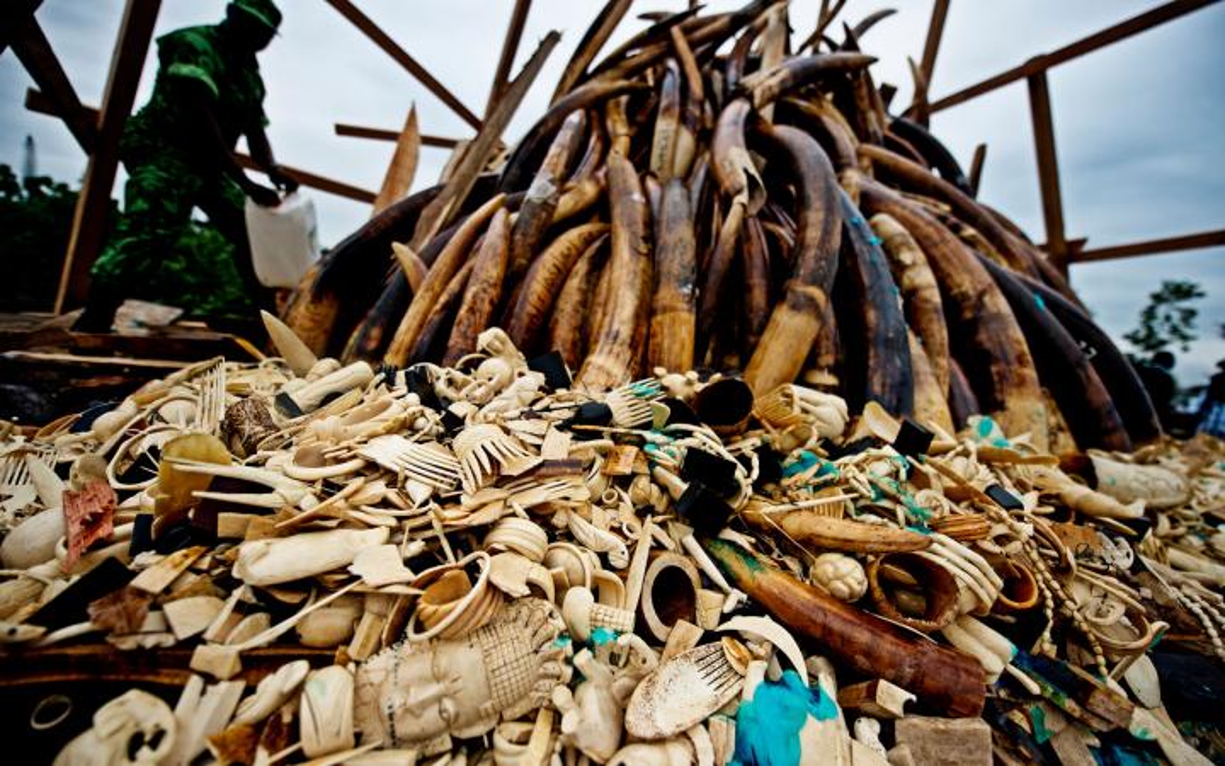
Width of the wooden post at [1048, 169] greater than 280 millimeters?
no
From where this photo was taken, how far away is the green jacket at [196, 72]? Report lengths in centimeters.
Depth: 222.2 centimeters.
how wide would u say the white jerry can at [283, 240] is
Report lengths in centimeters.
Probably around 28.8 centimeters.
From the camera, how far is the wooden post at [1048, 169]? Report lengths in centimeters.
Depth: 328.4 centimeters.
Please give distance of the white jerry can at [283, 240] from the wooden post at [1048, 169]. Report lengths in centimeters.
Looks like 411.3 centimeters.
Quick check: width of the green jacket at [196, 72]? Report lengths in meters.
I'd put it at 0.552 meters.
